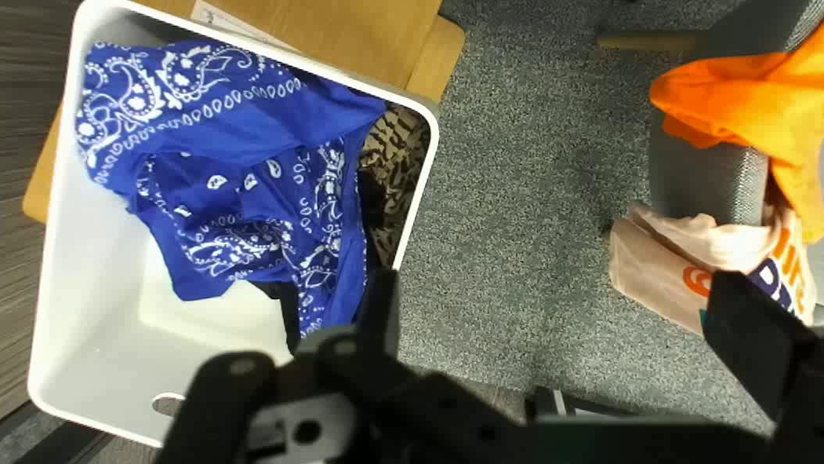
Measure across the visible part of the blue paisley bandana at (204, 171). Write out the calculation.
Real size ≈ 23.7 cm
Edge pixels: (76, 134), (360, 217)
Size in the image = √((360 - 76)² + (217 - 134)²) = 296 px
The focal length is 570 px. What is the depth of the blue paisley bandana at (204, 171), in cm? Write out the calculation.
Depth = focal length × real size / size in the image = 570 × 23.7 / 296 = 45.6 cm
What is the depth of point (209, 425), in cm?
9.2
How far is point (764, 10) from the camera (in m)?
0.51
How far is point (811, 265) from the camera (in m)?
0.76
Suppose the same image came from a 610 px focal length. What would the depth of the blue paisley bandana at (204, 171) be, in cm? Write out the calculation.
Depth = focal length × real size / size in the image = 610 × 23.7 / 296 = 48.8 cm
